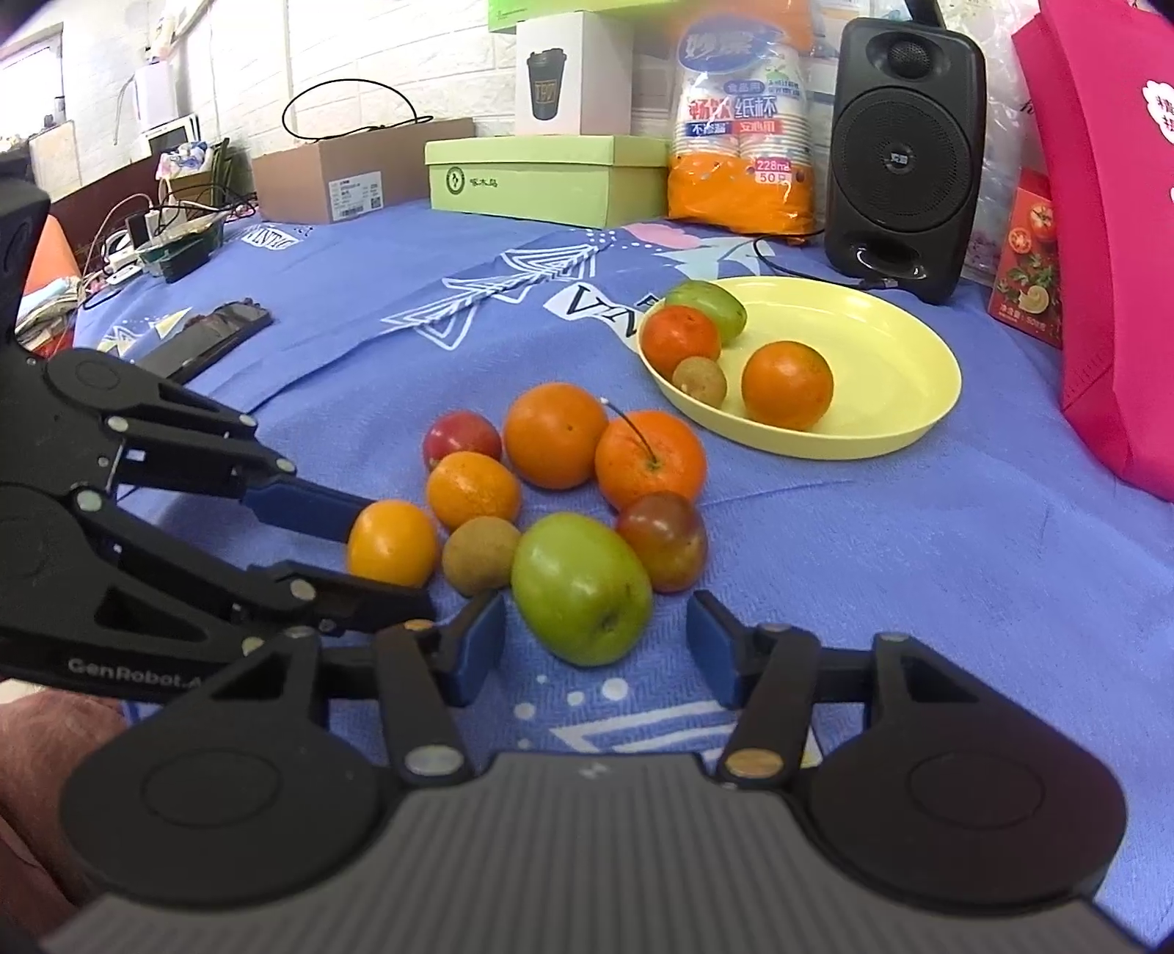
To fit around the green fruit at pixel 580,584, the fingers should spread 4.2 cm.
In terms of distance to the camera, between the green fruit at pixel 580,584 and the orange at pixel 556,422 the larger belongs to the orange.
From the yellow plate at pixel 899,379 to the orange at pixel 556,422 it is 20.3 cm.
